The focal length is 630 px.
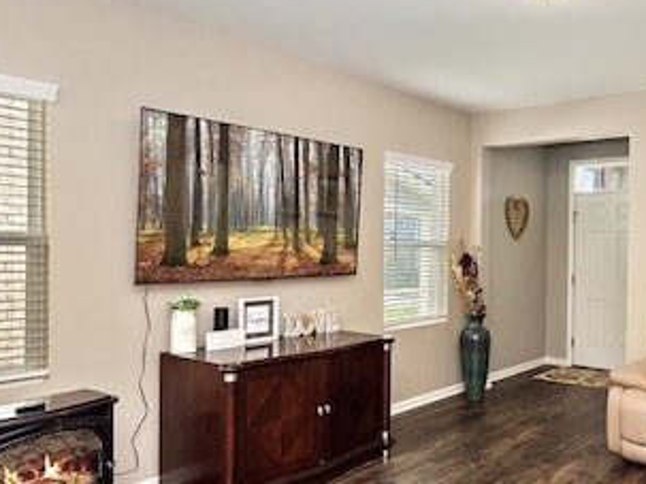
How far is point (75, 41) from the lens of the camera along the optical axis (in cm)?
348

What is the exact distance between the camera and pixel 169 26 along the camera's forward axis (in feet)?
12.5

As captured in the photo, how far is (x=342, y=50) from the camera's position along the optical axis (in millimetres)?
4167

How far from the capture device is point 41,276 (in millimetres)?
3375

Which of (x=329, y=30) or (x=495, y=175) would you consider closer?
(x=329, y=30)

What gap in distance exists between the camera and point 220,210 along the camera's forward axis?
3893 millimetres

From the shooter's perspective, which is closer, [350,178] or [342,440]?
[342,440]

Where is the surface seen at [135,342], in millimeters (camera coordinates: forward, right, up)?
(3685, -969, -545)

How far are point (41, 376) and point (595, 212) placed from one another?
5.39 m

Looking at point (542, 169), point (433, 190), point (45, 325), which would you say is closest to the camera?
point (45, 325)

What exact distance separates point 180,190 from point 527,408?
3.30m

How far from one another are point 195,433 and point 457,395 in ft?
9.34

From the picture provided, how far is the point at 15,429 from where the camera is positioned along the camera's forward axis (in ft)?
9.08

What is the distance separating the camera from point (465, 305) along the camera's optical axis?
567 cm

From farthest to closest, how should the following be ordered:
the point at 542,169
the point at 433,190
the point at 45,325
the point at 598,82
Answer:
1. the point at 542,169
2. the point at 433,190
3. the point at 598,82
4. the point at 45,325

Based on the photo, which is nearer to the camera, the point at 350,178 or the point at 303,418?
the point at 303,418

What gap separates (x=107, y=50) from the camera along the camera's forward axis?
3590mm

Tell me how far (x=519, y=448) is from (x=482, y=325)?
1.84 metres

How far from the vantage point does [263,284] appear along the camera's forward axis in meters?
4.23

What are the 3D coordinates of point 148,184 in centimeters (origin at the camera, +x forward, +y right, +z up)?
(363, -89, 30)

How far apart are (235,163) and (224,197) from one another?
21cm

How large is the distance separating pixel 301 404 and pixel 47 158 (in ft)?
5.85

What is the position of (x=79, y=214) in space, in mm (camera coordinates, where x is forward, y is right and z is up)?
(3490, -1168, 134)
